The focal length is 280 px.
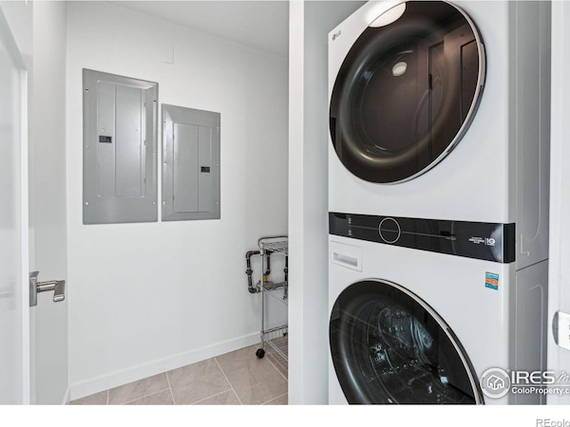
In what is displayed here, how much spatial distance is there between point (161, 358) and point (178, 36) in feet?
7.57

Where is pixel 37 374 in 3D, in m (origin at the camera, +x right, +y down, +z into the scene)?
(-1.05, 0.68, 1.22)

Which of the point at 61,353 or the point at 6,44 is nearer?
the point at 6,44

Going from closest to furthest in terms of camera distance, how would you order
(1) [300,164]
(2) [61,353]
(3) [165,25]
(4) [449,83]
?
(4) [449,83], (1) [300,164], (2) [61,353], (3) [165,25]

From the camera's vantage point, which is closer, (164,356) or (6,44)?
(6,44)

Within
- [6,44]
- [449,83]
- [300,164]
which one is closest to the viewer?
[6,44]

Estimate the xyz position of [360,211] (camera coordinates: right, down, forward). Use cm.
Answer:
(28, -1, 104)

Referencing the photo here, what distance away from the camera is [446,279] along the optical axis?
2.52 ft

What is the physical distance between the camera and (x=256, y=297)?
2418 mm

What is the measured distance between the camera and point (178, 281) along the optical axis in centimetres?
208

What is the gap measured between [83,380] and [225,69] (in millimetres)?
2357

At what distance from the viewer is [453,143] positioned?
0.72 metres

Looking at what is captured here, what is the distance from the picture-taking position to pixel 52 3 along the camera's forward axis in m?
1.40

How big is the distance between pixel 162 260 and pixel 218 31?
5.72 ft

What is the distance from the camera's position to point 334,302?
1.13 metres

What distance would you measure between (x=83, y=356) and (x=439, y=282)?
6.89 ft

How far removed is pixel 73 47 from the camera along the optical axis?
5.66ft

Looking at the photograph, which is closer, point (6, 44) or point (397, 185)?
point (6, 44)

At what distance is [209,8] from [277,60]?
737 millimetres

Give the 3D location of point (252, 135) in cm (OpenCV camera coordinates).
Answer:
(-27, -65, 234)

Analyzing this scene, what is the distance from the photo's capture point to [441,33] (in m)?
0.75

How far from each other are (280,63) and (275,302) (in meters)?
2.12

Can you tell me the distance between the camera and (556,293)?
1.69ft
